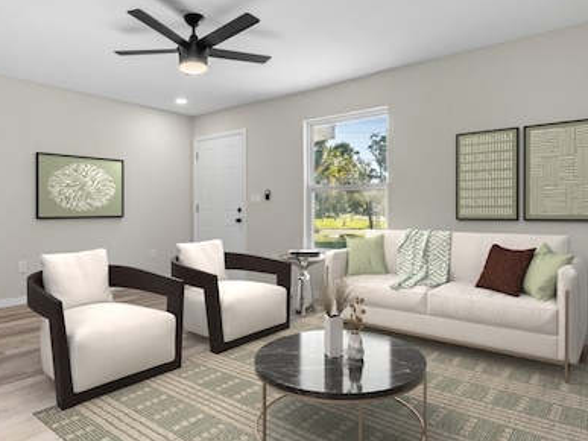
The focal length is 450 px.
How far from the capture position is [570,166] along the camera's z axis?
391 centimetres

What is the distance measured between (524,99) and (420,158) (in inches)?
37.9

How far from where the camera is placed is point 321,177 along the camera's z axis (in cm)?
540

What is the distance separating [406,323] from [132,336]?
2115 mm

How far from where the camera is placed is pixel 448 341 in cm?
349

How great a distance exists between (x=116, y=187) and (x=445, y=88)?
3.93 meters

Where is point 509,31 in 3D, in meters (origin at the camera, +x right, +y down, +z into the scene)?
(1.69, -1.52, 3.90)

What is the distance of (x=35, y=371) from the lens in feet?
9.04

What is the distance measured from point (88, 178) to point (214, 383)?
3.55 metres

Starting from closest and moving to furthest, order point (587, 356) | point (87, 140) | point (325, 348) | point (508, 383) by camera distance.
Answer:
1. point (325, 348)
2. point (508, 383)
3. point (587, 356)
4. point (87, 140)

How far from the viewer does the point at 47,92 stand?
476cm

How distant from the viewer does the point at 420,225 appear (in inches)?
182

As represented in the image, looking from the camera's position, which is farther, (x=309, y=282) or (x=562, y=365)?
(x=309, y=282)

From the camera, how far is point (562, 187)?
13.0ft

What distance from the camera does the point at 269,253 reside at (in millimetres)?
5733

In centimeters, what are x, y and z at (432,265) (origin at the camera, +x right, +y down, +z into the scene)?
(112, 38, 395)

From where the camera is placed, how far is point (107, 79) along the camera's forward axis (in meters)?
4.65

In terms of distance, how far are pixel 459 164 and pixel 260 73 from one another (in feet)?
6.98

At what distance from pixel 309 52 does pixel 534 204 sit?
231 cm

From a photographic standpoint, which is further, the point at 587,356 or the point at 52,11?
the point at 587,356

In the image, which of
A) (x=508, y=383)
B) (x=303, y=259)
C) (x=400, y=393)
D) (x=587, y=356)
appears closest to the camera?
(x=400, y=393)

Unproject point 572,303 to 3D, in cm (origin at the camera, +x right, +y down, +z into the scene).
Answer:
(165, 50, 302)

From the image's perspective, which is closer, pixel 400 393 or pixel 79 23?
pixel 400 393
